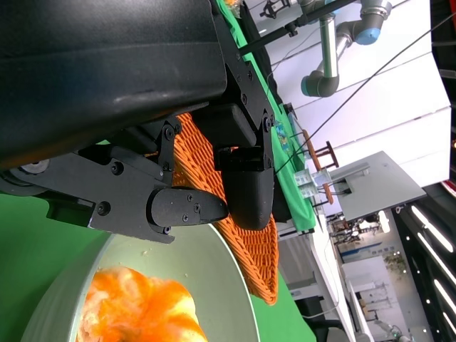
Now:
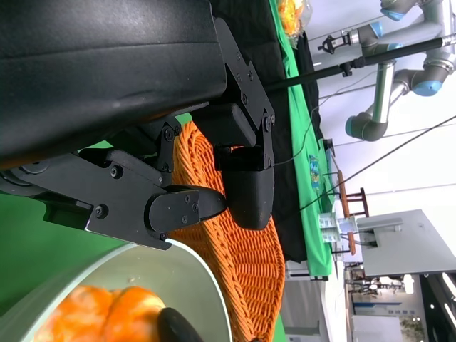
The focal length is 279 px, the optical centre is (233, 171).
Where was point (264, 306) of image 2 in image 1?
[264, 257]
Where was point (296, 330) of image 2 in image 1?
[295, 285]
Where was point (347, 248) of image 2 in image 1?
[325, 199]
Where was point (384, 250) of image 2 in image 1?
[358, 194]
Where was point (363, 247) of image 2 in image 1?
[339, 196]
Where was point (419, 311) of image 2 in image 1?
[397, 245]
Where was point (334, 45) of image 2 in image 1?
[275, 9]
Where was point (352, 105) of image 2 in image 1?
[302, 66]
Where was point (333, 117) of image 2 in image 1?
[287, 81]
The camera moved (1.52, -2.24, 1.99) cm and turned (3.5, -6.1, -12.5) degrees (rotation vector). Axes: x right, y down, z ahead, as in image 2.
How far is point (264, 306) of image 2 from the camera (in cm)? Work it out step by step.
Match in image 1: (264, 257)
Lens distortion: small
Corrected for the turn = (264, 257) rotated by (-3.5, 6.1, 12.5) degrees = (273, 285)
Shift in y = 285 - 306 = -21 px
Pixels from centre = 285 - 171 = 114 px
Depth = (focal length × move down - pixels from centre × move ahead) / shift = (279 × (-2.24) - 114 × 1.99) / (-21) = (-624.96 - 226.86) / (-21) = -851.82 / (-21) = 40.6 cm
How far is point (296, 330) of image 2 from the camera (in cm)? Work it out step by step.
Match in image 1: (295, 285)
Lens distortion: small
Corrected for the turn = (295, 285) rotated by (-3.5, 6.1, 12.5) degrees = (299, 323)
Shift in y = 323 - 330 = -7 px, too small to triangulate
Estimated depth ≈ 118.2 cm
